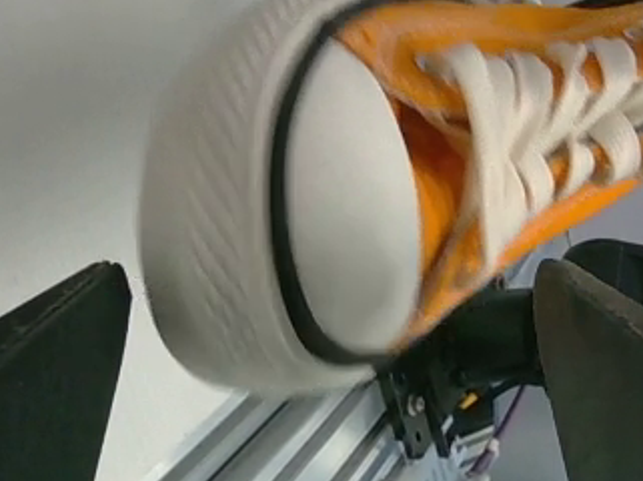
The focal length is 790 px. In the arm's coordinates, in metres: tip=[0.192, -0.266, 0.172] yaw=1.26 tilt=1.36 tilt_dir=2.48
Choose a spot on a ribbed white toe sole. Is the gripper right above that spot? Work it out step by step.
Ribbed white toe sole: at (221, 315)
Where the gripper would land: (327, 282)
Gap right in the picture ≈ -0.023 m
Gap up in the picture ≈ -0.008 m
Picture right, in the arm's axes = (cos(yaw), sin(yaw)) = (cos(1.26), sin(1.26)) = (0.306, 0.952)
Picture up, in the arm's axes = (-sin(yaw), cos(yaw)) = (-0.952, 0.306)
Move = gap right × picture right + gap up × picture up = -0.023 × (0.306, 0.952) + (-0.008) × (-0.952, 0.306) = (0.001, -0.024) m
New position = tip + move = (0.192, -0.266) + (0.001, -0.024) = (0.193, -0.290) m
Length of the move = √(0.001² + (-0.024)²) = 0.024 m
Lined up (within 0.02 m)? 0.024 ≥ 0.02, so no
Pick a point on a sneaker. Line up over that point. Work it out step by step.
Sneaker: at (367, 149)
Where the gripper would land: (327, 282)
Gap right in the picture ≈ -0.010 m, ignoring height (the point only appears right of the landing spot because of the viewpoint)
Gap up in the picture ≈ 0.021 m
Picture right, in the arm's axes = (cos(yaw), sin(yaw)) = (cos(1.26), sin(1.26)) = (0.306, 0.952)
Picture up, in the arm's axes = (-sin(yaw), cos(yaw)) = (-0.952, 0.306)
Move = gap right × picture right + gap up × picture up = -0.010 × (0.306, 0.952) + 0.021 × (-0.952, 0.306) = (-0.023, -0.003) m
New position = tip + move = (0.192, -0.266) + (-0.023, -0.003) = (0.169, -0.269) m
Length of the move = √((-0.023)² + (-0.003)²) = 0.023 m
Already lined up (within 0.02 m)? 0.023 ≥ 0.02, so no
